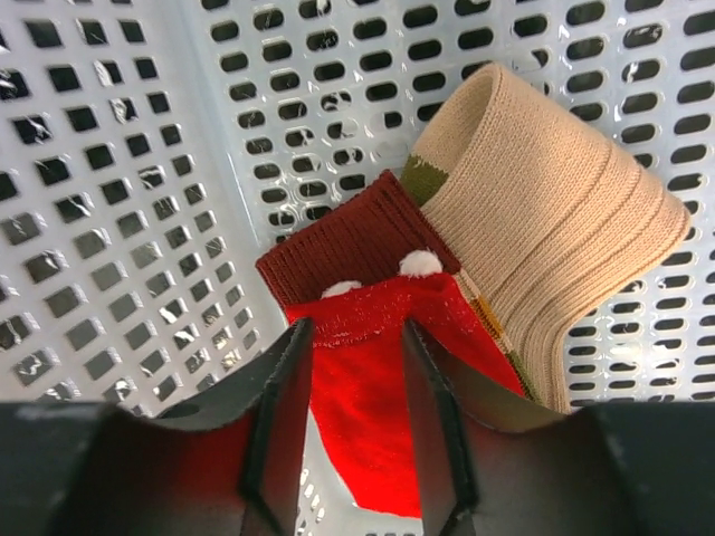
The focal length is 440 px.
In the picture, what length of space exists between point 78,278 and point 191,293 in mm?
40

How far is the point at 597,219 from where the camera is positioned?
13.4 centimetres

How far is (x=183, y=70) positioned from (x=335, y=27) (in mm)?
53

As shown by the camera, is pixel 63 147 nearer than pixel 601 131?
Yes

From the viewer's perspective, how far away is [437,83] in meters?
0.144

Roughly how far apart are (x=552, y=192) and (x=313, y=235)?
8.0cm

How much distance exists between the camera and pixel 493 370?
144mm

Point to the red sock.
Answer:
(380,414)

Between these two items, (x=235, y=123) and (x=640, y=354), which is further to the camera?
(x=640, y=354)

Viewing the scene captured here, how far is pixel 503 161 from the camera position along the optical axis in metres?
0.134

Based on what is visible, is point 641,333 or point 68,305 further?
point 641,333

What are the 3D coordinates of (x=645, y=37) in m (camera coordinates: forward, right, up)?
(0.129, 0.084, 0.070)

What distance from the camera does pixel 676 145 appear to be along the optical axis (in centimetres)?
14.0

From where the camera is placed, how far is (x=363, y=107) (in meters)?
0.149

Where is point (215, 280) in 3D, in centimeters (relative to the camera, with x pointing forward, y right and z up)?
(16.2, -5.5, -0.3)

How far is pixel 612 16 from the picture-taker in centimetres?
12.8

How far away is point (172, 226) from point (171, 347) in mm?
41

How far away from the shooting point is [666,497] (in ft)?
0.098
